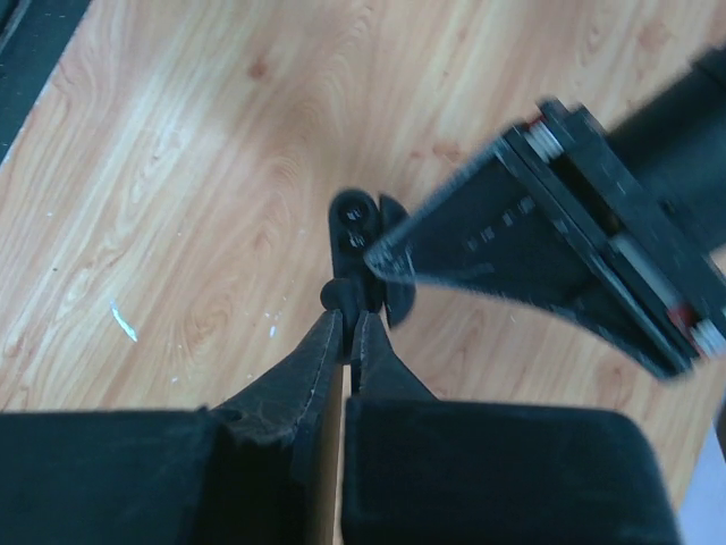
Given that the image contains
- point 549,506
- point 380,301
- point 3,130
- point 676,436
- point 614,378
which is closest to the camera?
point 549,506

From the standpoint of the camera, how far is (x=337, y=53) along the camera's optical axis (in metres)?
0.384

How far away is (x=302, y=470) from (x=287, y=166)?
0.339m

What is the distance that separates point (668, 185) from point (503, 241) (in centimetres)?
5.5

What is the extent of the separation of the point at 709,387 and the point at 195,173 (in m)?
0.574

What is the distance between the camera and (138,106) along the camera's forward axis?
341 millimetres

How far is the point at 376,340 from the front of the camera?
0.118 meters

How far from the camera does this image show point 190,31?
34.9 cm

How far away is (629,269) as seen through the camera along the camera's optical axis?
0.155 meters

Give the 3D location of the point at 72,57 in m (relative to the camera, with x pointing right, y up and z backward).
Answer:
(-0.197, 0.146, -0.326)

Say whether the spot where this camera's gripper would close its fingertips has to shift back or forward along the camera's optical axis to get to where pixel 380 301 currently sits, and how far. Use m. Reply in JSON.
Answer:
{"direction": "forward", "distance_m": 0.073}

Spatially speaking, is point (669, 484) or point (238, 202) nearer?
point (238, 202)

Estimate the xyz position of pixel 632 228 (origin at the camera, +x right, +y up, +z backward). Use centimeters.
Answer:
(8.0, 1.3, -14.4)

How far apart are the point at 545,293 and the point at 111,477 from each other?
0.551ft

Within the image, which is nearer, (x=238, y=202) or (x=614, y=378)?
(x=238, y=202)

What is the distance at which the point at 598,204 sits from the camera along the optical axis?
0.156 metres

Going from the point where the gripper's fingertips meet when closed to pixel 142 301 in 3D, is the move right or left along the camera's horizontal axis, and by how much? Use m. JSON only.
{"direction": "left", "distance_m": 0.152}

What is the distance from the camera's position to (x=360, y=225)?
0.742 feet

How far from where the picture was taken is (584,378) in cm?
47.9

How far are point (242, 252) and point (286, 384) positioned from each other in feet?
0.954

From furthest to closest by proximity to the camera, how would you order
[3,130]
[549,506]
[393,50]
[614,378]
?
[614,378] > [393,50] > [3,130] > [549,506]

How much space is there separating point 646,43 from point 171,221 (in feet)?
1.589

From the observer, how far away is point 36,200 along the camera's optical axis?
324mm

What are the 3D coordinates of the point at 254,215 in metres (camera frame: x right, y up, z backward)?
(-0.082, 0.044, -0.370)

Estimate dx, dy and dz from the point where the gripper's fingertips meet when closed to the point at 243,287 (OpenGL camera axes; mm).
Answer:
(-85, 6, -221)

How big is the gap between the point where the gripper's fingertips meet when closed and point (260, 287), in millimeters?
236

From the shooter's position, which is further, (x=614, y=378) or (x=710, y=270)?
(x=614, y=378)
